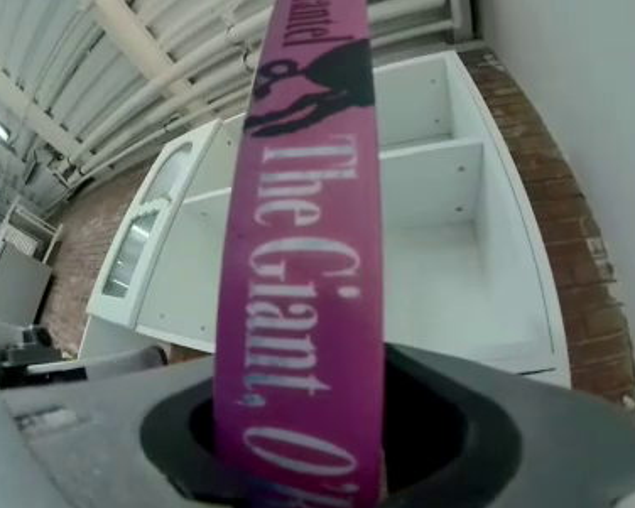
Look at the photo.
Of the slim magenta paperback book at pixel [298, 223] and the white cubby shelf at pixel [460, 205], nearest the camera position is the slim magenta paperback book.
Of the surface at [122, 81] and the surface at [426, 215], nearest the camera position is the surface at [426, 215].
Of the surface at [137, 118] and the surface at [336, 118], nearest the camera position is the surface at [336, 118].
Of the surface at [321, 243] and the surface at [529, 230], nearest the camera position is the surface at [321, 243].
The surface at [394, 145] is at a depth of 73.3 centimeters.
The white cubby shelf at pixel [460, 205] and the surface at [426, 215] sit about 7.9 centimeters from each other.
